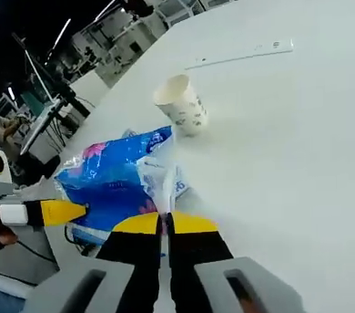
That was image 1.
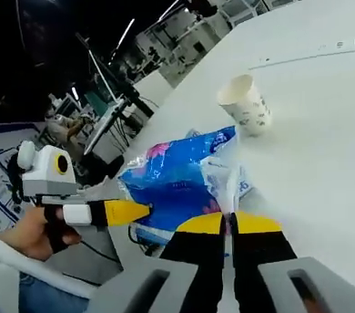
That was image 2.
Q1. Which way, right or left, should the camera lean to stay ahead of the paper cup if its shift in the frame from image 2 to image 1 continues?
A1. Left

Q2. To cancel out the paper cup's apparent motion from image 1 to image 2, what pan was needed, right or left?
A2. Right

